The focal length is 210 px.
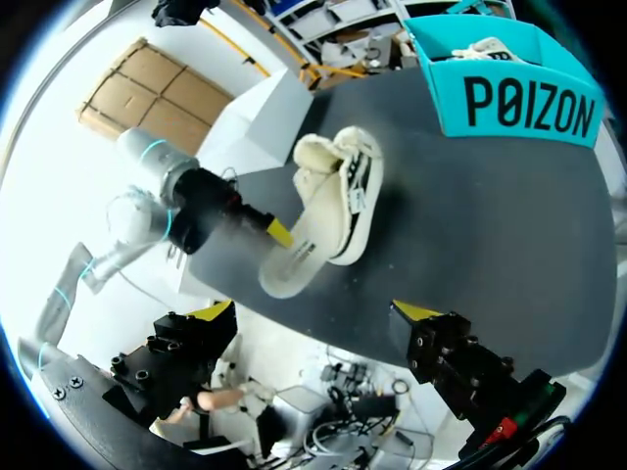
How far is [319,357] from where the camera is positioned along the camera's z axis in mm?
925

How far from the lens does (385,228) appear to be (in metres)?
0.31

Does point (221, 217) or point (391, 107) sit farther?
point (391, 107)

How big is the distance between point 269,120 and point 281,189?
0.603ft

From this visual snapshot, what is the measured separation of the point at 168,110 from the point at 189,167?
1.38 metres

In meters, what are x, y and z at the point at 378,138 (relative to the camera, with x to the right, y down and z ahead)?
(0.132, -0.192, 0.377)

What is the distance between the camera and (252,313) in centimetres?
144.3

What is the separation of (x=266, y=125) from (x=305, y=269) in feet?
1.25

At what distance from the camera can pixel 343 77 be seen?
178.1 centimetres

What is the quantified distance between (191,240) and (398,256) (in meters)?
0.29

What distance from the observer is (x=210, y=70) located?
3.876ft

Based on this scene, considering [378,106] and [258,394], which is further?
[258,394]

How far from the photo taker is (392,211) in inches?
12.36

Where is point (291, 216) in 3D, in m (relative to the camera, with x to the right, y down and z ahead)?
(-0.047, -0.034, 0.443)

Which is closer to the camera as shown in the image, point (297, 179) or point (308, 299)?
point (297, 179)

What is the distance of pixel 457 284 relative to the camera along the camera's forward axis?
0.22 meters

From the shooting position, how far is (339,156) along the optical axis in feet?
0.89

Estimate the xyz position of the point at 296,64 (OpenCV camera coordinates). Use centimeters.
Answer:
(-19.1, -187.6, 174.3)

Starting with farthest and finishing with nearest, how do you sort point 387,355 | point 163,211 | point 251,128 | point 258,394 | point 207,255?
point 258,394
point 207,255
point 251,128
point 163,211
point 387,355

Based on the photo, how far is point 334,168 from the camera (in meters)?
0.33

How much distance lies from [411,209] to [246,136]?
1.241ft

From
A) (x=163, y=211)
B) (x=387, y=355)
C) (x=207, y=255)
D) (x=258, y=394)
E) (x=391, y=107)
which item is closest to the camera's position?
(x=387, y=355)

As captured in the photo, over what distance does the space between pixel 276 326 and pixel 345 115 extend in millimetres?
1270
